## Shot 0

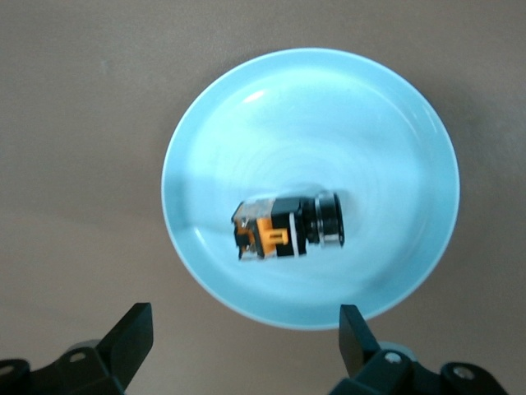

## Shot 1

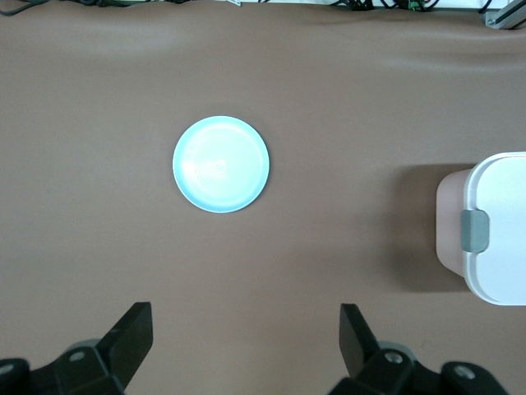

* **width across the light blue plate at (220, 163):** 19 cm
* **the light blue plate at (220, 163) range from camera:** 63 cm
